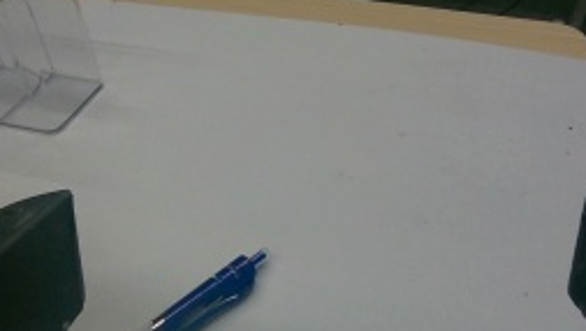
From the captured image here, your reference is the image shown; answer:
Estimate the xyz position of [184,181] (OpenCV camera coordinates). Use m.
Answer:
(-0.059, 0.009, 0.273)

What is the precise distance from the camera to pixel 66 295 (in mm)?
79

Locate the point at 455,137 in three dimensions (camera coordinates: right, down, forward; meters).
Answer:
(0.095, -0.016, 0.299)

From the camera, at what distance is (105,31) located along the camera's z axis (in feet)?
1.294

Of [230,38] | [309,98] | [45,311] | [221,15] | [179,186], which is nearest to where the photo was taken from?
[45,311]

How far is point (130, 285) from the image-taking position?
0.223 m

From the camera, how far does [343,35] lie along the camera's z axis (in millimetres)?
384

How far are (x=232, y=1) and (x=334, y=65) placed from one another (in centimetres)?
17.3

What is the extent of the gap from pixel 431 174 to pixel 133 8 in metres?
0.291

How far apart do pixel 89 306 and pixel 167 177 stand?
0.275 feet

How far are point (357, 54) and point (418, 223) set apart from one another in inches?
6.25

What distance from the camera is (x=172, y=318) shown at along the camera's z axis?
20.2 centimetres

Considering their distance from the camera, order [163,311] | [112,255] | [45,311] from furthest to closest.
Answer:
[112,255]
[163,311]
[45,311]

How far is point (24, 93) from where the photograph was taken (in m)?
0.287

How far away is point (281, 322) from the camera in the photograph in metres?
0.211

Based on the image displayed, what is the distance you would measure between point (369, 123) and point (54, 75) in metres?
0.193

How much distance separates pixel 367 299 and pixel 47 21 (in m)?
0.229

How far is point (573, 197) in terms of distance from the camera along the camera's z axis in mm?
263

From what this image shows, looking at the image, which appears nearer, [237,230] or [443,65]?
[237,230]

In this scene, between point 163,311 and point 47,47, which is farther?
point 47,47

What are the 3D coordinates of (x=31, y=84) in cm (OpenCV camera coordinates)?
(-15.3, -4.7, 28.8)

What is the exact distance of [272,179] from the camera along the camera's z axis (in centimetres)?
27.4

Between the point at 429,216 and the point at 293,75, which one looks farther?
the point at 293,75
